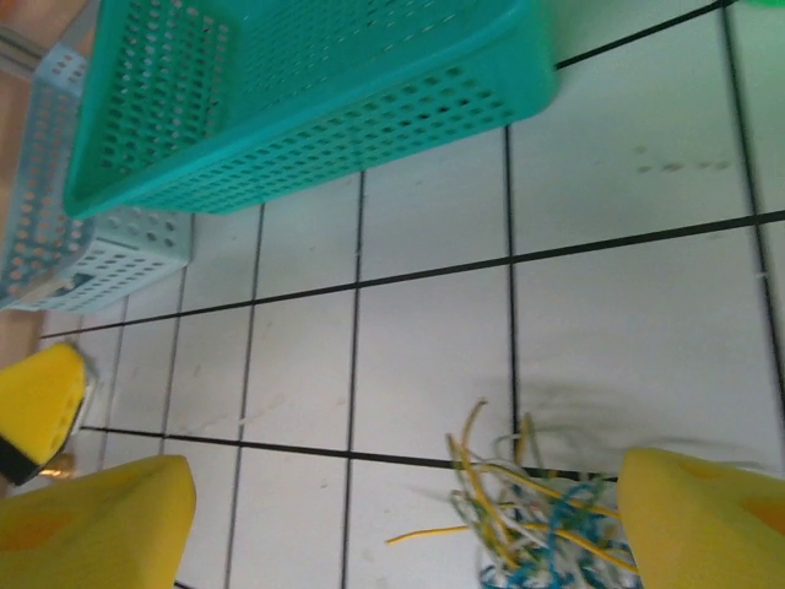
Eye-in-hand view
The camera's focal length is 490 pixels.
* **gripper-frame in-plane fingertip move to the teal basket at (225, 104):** 5.8 inches left, then 1.5 inches up
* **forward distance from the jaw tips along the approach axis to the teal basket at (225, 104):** 14.9 inches
